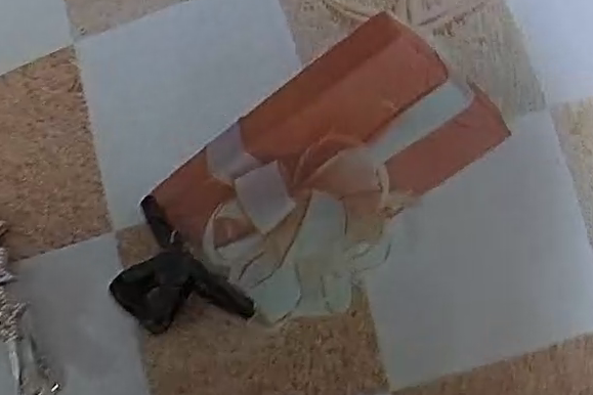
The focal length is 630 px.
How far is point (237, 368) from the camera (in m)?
0.176
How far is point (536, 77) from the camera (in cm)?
15.8
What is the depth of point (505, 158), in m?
0.160
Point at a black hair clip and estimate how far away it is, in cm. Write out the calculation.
Position in the image: (155, 287)
Edge pixels: (134, 318), (197, 257)
Apparent span = sqrt((197 - 134)**2 + (318 - 257)**2) = 88 px
True span ~ 2.4 cm
Distance = focal length * true span / apparent span = 630 * 2.4 / 88 = 17.2 cm
